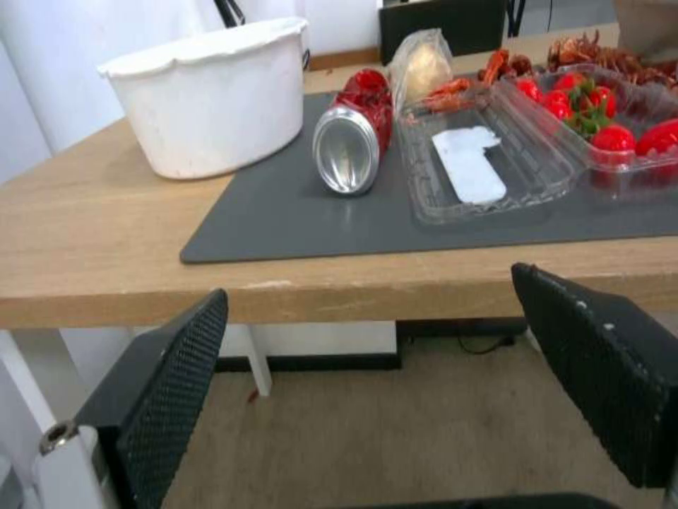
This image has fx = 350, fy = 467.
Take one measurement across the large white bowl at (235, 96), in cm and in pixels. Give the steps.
True size: about 18.7 cm
Edge pixels: (131, 125), (302, 79)
Size in the image = sqrt((302 - 131)^2 + (125 - 79)^2) = 177 px
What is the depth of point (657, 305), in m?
0.19
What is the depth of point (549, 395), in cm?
100.7
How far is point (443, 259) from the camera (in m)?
0.22
